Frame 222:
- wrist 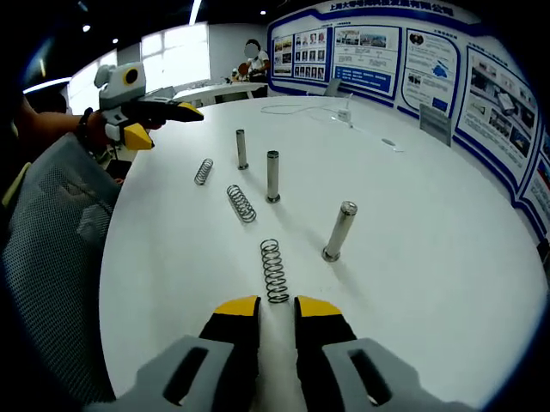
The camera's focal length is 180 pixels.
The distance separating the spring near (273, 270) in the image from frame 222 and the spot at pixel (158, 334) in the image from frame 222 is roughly 4.4 inches.
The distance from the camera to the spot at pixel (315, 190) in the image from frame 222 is 8.7 inches.
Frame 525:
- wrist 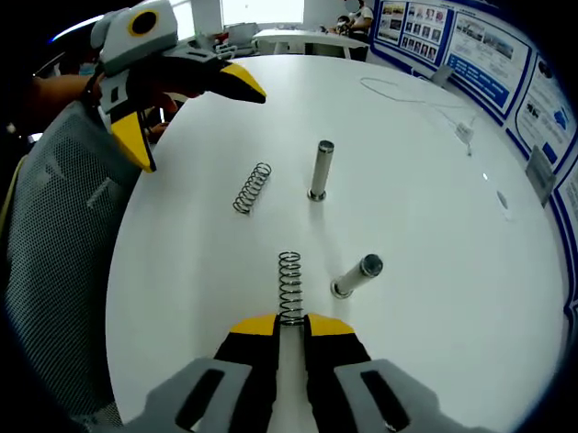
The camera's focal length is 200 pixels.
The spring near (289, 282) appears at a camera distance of 5.3 inches.
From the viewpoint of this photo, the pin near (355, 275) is 3.6 inches away.
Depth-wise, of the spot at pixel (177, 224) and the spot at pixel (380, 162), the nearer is the spot at pixel (177, 224).
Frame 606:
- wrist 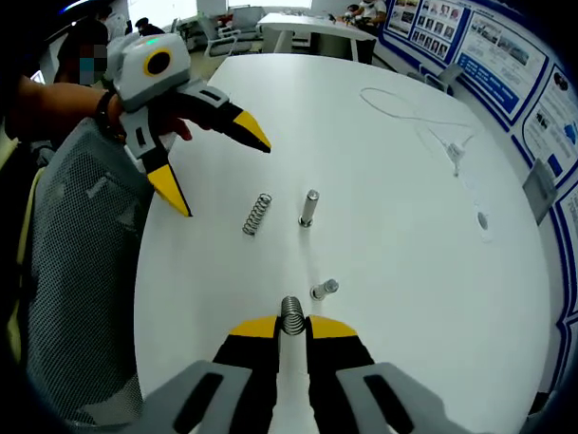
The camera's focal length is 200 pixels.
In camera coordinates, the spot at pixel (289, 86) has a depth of 16.0 inches.
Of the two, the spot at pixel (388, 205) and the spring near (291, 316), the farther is the spot at pixel (388, 205).
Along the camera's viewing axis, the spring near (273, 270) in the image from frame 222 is 5.6 inches out.
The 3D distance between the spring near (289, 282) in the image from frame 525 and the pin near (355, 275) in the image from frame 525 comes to 2.3 inches.
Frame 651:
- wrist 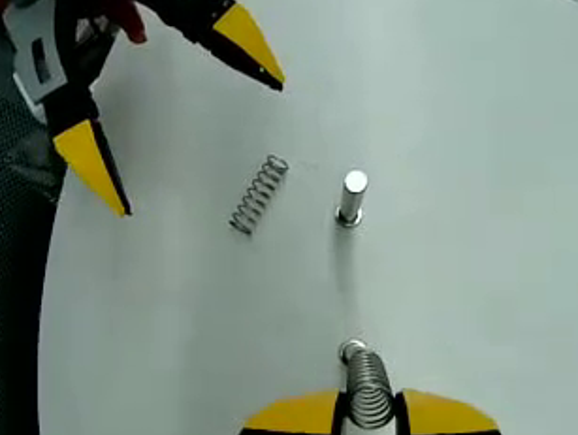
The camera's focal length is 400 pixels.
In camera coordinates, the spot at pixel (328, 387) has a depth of 8.8 inches.
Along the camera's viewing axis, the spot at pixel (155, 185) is 10.6 inches out.
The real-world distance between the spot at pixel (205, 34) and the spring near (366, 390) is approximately 6.9 inches.
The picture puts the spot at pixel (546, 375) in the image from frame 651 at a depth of 8.2 inches.
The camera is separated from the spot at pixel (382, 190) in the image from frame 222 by 9.0 inches.
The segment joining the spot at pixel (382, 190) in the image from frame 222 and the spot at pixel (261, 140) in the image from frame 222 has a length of 9.6 inches.
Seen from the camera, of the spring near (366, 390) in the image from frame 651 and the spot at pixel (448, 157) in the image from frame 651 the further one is the spot at pixel (448, 157) in the image from frame 651.
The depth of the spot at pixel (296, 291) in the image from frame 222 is 5.1 inches.
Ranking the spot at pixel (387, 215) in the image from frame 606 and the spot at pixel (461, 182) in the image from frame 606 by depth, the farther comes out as the spot at pixel (461, 182) in the image from frame 606.
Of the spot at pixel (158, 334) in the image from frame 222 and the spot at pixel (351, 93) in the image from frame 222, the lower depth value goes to the spot at pixel (158, 334) in the image from frame 222.
